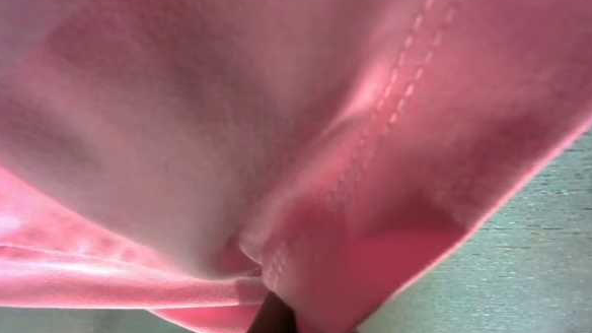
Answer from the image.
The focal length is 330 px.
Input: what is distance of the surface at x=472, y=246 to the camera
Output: I'd estimate 8.9 cm.
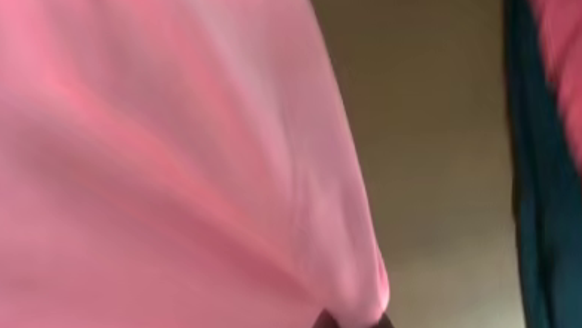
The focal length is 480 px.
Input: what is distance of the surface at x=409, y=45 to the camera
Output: I'd estimate 45.6 cm.
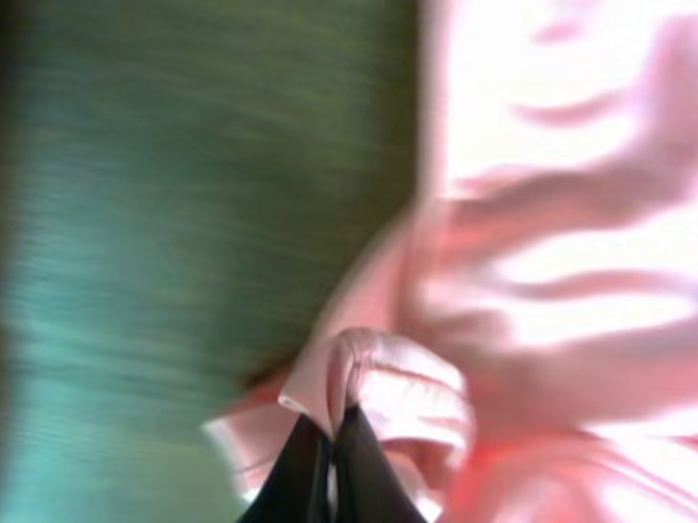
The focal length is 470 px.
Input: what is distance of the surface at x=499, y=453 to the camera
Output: I'd estimate 15.2 cm.
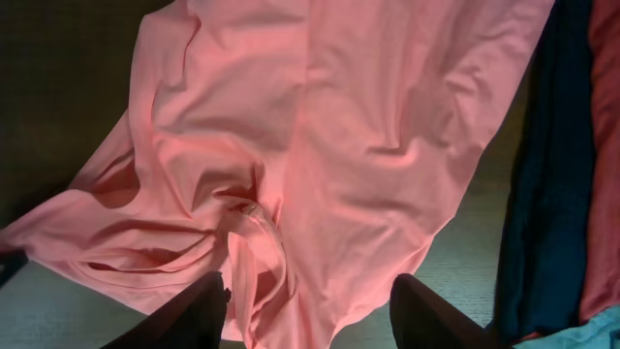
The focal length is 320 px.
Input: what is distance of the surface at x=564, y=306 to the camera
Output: I'd estimate 28.9 cm.
